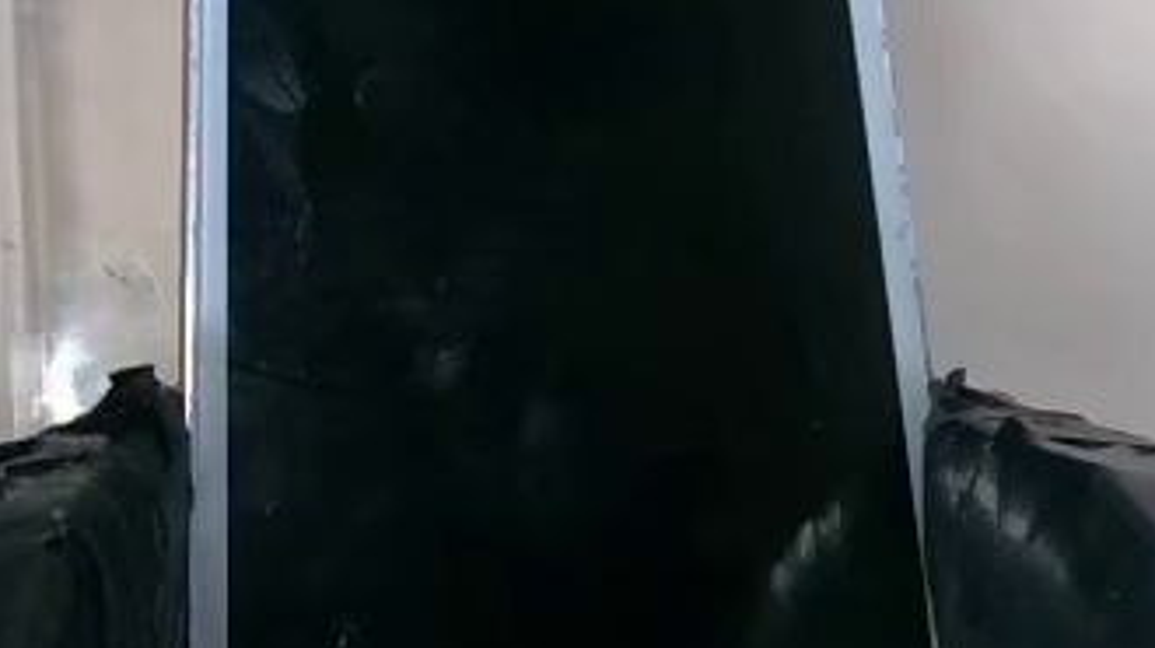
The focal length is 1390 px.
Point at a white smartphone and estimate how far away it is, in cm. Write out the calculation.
Location: (519, 232)
Endpoints: (188, 233), (904, 192)
Span in pixels = √((904 - 188)² + (233 - 192)²) = 717 px
Actual span ≈ 5.5 cm
Distance from the camera = focal length × actual span / span in pixels = 1390 × 5.5 / 717 = 10.7 cm
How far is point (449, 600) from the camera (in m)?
0.10
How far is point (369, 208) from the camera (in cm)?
10.3
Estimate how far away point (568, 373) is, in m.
0.10
